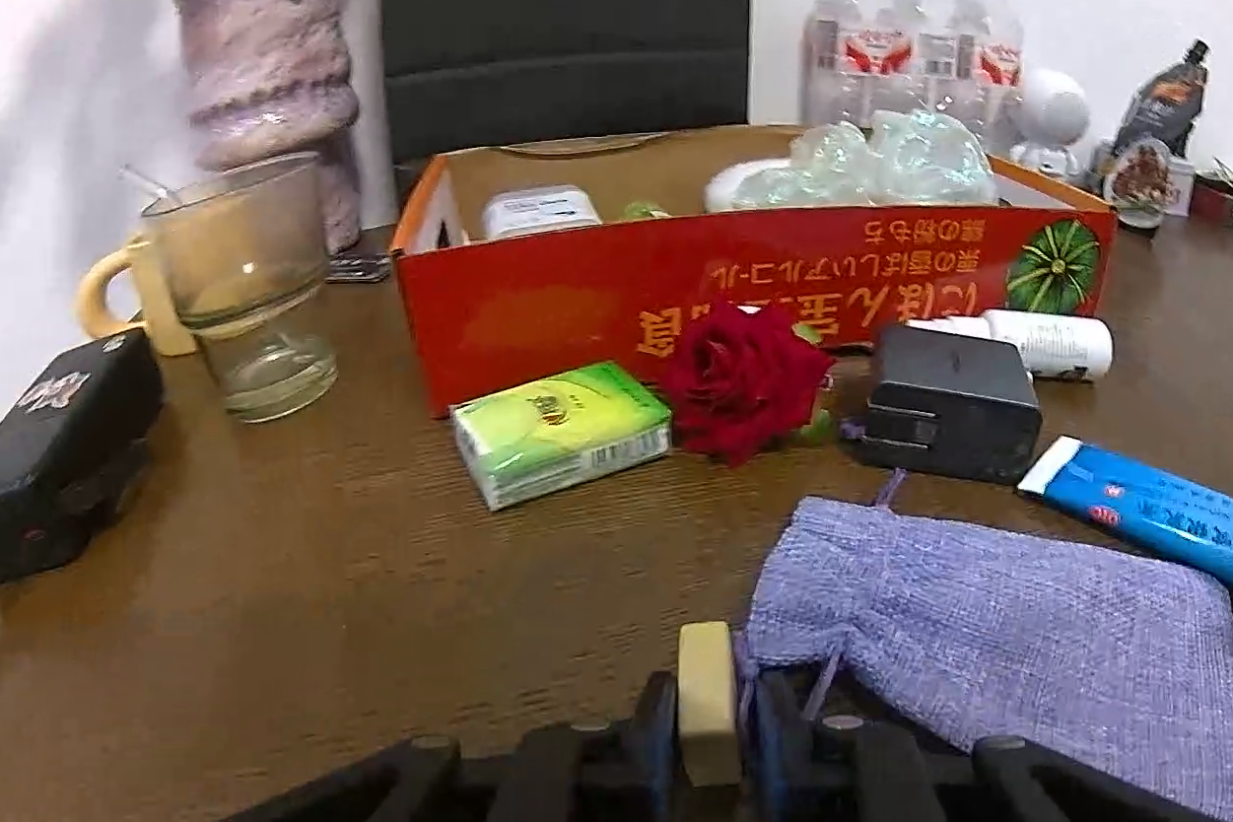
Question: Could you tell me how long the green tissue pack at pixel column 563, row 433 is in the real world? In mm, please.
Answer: 67

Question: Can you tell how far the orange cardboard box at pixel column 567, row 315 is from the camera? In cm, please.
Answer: 26.2

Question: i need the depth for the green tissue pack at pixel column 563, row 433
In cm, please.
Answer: 23.1

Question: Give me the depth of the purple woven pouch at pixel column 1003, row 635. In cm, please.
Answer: 17.8

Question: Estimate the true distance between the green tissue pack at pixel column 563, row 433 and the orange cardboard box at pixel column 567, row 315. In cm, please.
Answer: 5.7

